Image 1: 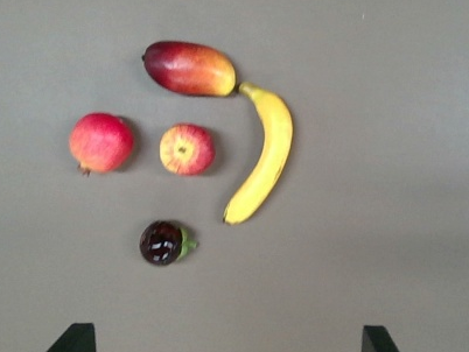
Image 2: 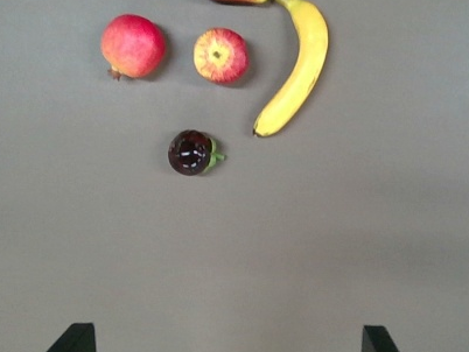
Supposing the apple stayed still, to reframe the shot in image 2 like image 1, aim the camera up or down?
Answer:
up
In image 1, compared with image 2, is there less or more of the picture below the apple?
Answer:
less
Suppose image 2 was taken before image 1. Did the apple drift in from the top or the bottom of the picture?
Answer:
the top
